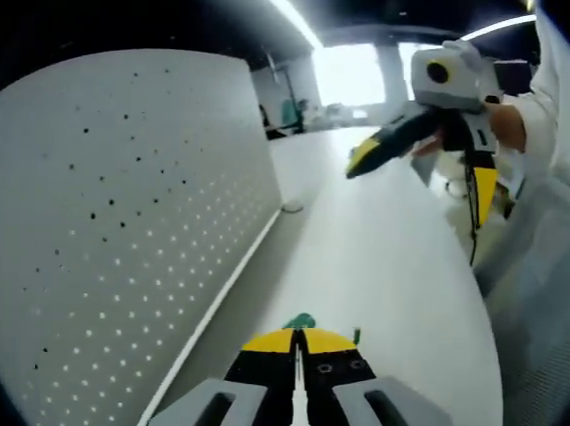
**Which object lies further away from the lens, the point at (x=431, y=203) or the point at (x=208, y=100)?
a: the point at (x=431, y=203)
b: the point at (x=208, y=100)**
a: the point at (x=431, y=203)

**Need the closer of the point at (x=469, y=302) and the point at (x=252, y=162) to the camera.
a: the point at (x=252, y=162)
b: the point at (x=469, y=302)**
b: the point at (x=469, y=302)

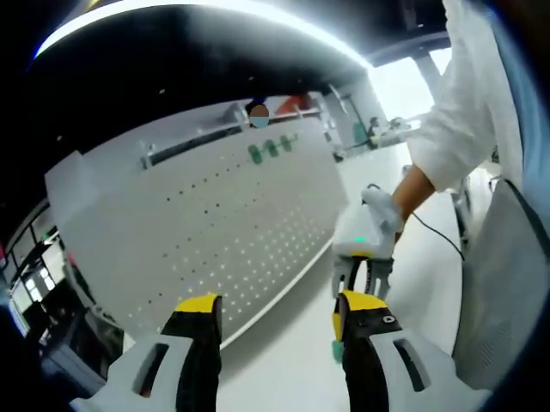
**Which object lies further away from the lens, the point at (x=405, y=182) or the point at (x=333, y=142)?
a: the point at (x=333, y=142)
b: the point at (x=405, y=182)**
a: the point at (x=333, y=142)

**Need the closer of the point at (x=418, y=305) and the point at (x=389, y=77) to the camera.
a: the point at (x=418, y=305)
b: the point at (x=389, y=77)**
a: the point at (x=418, y=305)

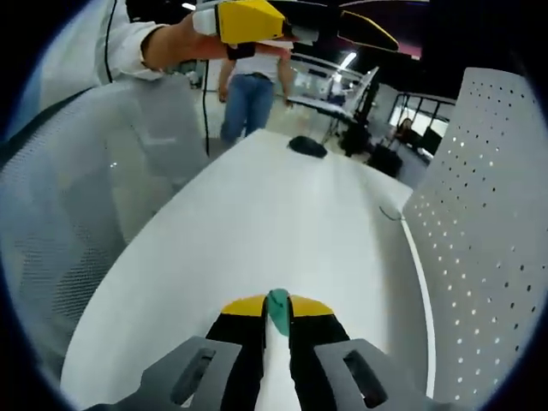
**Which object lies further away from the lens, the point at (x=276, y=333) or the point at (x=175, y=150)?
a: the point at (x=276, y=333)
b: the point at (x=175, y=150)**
b: the point at (x=175, y=150)

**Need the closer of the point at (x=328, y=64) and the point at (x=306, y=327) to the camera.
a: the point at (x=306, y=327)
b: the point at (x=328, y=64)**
a: the point at (x=306, y=327)

